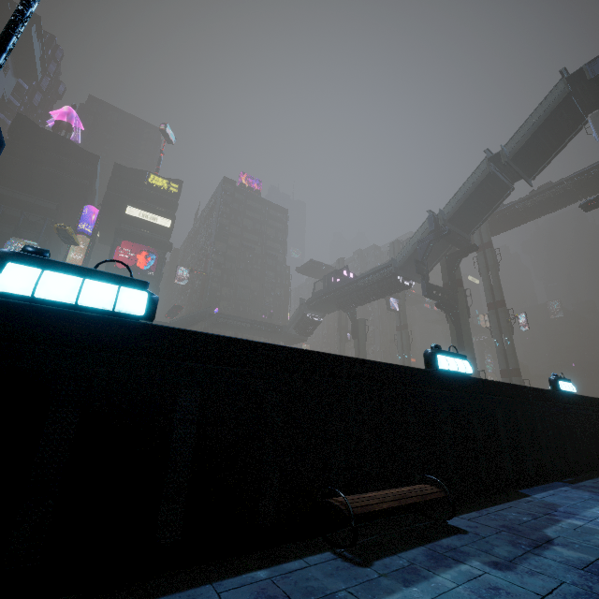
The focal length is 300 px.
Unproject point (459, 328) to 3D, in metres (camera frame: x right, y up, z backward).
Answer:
(17.43, -3.22, -32.72)

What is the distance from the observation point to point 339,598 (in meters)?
2.14

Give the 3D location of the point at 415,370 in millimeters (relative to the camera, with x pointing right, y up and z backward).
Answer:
(1945, -1189, -5039)

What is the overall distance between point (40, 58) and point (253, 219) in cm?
5667

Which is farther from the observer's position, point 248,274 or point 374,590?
point 248,274

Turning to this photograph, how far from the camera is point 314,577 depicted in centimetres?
239

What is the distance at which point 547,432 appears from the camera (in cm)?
690

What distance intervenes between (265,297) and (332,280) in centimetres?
2092

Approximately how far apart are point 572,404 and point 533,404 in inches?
124

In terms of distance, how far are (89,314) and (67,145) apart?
67198 millimetres

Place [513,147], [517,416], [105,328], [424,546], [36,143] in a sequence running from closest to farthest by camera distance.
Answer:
[105,328] < [424,546] < [517,416] < [513,147] < [36,143]

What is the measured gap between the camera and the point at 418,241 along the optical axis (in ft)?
107

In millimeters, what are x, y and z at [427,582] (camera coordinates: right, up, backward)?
(1016, -2253, -2383)

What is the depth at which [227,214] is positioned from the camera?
213 ft

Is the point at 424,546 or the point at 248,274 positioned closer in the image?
the point at 424,546

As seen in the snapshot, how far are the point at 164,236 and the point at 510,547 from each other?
63383mm

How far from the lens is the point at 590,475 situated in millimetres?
7301

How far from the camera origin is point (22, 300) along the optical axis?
2.45 metres

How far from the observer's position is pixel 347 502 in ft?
9.21

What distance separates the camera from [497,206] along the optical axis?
3206cm

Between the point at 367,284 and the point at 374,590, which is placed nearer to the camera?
the point at 374,590

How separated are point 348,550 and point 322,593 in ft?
2.65

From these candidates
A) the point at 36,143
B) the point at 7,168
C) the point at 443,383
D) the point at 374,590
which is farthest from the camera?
the point at 36,143
